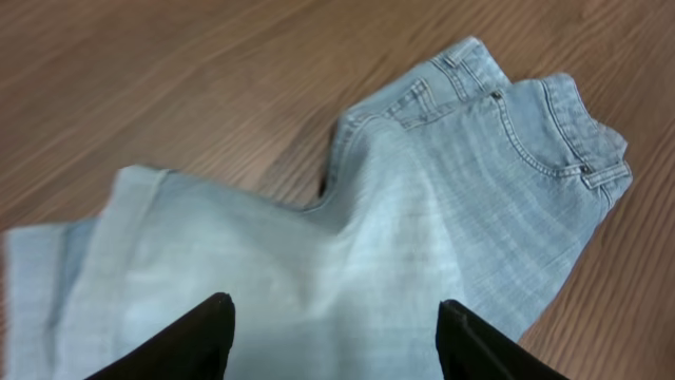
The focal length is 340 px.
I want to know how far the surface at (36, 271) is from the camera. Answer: around 8.9 inches
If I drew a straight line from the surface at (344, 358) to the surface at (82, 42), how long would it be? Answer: around 13.1 inches
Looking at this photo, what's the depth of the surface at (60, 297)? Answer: around 8.8 inches
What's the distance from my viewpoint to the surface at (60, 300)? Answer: around 8.8 inches
